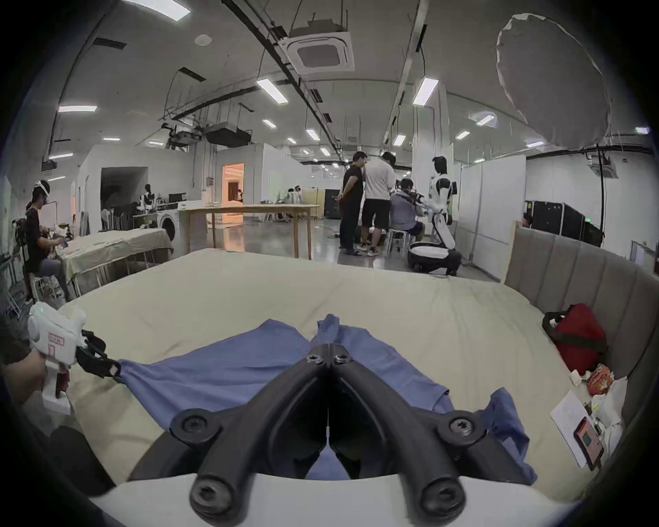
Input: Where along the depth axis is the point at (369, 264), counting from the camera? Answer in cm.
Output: about 269 cm
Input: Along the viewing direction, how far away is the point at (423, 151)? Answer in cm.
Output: about 474 cm
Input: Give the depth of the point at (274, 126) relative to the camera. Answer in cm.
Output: about 678 cm
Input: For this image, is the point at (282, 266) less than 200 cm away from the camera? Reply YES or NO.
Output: YES
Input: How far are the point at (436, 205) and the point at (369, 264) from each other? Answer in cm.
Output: about 119 cm
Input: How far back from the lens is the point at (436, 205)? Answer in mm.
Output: about 2027 mm
